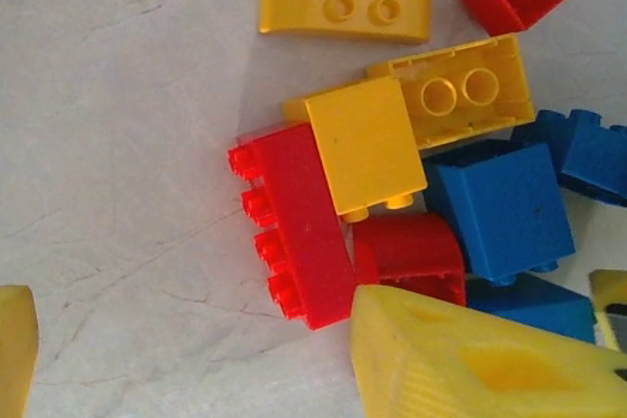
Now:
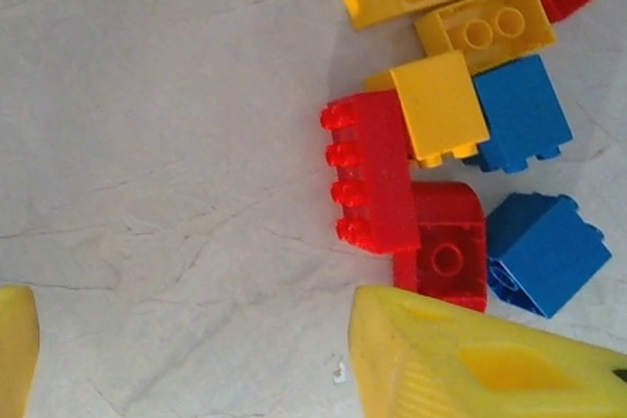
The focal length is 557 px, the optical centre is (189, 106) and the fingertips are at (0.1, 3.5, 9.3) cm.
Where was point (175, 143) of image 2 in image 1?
[48, 192]
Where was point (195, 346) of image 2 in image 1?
out of view
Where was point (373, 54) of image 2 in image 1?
[294, 73]
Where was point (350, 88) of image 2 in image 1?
[265, 116]
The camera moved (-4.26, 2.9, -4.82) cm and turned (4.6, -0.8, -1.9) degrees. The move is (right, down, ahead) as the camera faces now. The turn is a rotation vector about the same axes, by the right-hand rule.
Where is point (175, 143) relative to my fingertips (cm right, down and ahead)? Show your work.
Same point in image 1: (48, 192)
Lens distortion: small
Without the rotation = (48, 192) rotated by (-4.6, 0.8, 1.9) degrees = (51, 233)
Parallax in x = 51 − 175 = -124 px
Pixels from centre = 51 − 189 = -138 px
Depth = (focal length × move right − pixels from centre × move ahead) ÷ parallax = (557 × (-4.26) − (-138) × (-4.82)) ÷ (-124) = (-2372.82 − 665.16) ÷ (-124) = -3037.98 ÷ (-124) = 24.5 cm
Right of the camera = (x − centre x) × depth ÷ focal length = (175 − 189) × 24.5 ÷ 557 = -0.6 cm
Down from the camera = (y − centre y) × depth ÷ focal length = (143 − 106) × 24.5 ÷ 557 = 1.6 cm
From the fingertips = (right, down, depth) − fingertips = (-0.6, 1.6, 24.5) − (0.1, 3.5, 9.3) = (-0.7, -1.9, 15.2) cm
Between the fingers? no
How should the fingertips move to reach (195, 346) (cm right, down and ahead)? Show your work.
Same point in image 1: out of view, so can't triangulate
Depth ≈ 23.6 cm
Right of the camera = (x − centre x) × depth ÷ focal length = (195 − 189) × 23.6 ÷ 557 = 0.3 cm
Down from the camera = (y − centre y) × depth ÷ focal length = (346 − 106) × 23.6 ÷ 557 = 10.2 cm
From the fingertips = (right, down, depth) − fingertips = (0.3, 10.2, 23.6) − (0.1, 3.5, 9.3) = (0.2, 6.7, 14.3) cm
Between the fingers? no
